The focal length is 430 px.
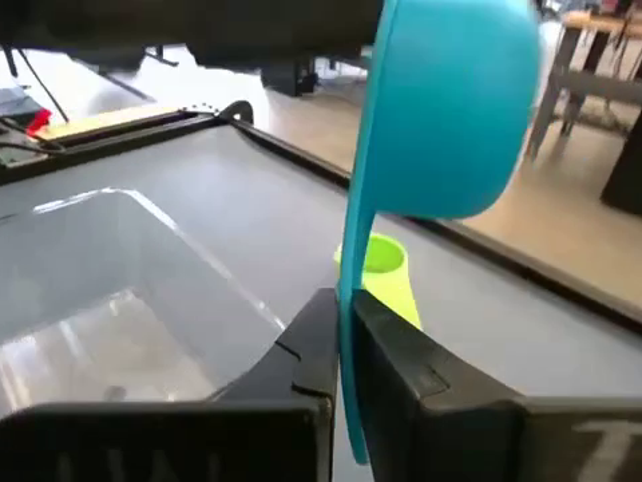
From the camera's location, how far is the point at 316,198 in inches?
22.91

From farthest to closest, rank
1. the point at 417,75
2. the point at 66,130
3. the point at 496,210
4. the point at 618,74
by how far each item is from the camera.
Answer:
the point at 618,74
the point at 496,210
the point at 66,130
the point at 417,75

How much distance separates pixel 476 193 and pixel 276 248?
1.279 feet

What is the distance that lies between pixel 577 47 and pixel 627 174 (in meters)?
1.016

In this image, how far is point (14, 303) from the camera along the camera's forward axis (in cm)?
35.3

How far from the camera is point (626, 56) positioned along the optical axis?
266.9 cm

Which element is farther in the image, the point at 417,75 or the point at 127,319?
the point at 127,319

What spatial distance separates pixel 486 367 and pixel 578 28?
2.909 metres

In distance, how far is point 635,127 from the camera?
7.262 feet

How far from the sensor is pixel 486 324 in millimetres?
407

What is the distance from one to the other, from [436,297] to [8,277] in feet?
1.230

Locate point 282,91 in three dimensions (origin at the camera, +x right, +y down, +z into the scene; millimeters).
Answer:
(-339, -1321, 3886)

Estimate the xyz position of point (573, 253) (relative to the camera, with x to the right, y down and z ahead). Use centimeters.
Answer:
(118.2, 6.0, 207.4)

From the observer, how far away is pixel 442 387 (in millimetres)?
63

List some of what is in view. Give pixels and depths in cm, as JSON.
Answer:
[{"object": "light blue cup", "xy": [447, 109], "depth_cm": 9.7}]

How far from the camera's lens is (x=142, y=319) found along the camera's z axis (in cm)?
38.7

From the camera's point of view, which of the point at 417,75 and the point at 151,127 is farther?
the point at 151,127

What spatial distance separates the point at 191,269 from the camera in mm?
327
